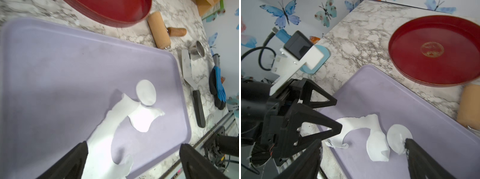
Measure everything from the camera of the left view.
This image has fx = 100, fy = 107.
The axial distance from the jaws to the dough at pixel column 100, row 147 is 0.053 meters.
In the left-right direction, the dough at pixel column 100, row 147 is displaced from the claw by 0.058 meters left.
